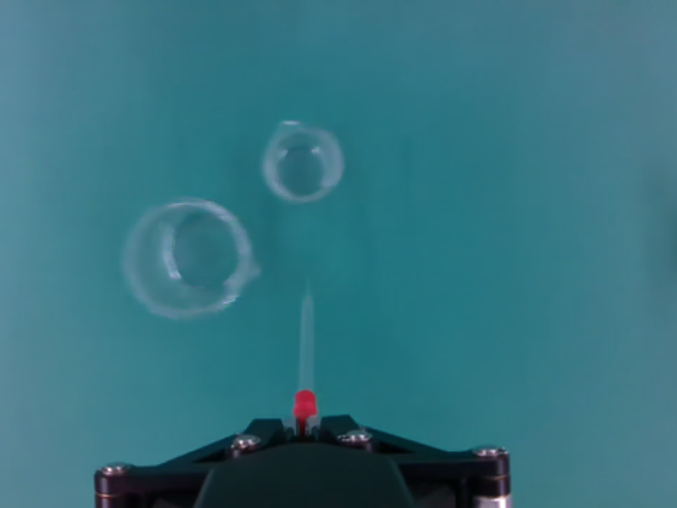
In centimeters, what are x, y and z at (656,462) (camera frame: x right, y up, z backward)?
(29.2, -19.1, -59.9)

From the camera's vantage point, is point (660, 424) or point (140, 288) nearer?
point (140, 288)

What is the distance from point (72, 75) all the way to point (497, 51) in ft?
1.214

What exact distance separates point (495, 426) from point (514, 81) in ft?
1.015

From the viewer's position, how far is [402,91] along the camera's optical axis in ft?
1.854

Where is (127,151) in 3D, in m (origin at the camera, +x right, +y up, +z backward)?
(-0.185, 0.090, -0.552)

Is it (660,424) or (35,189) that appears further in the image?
(660,424)

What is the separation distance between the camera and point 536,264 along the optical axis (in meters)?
0.581

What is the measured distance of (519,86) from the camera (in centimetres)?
57.2

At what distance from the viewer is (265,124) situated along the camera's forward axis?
0.559 m

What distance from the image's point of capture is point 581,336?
588mm

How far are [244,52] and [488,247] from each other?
10.83 inches

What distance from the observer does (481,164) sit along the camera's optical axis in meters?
0.573

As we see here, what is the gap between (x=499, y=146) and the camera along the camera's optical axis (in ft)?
1.881

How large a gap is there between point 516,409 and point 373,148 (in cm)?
27.0

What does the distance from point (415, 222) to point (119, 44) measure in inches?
11.85

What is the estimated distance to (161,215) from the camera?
0.556m

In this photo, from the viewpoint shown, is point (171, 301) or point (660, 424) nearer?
point (171, 301)

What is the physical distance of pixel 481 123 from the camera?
0.571 m

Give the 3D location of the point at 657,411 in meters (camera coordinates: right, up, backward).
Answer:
(0.292, -0.144, -0.597)

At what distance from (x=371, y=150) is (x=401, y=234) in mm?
79
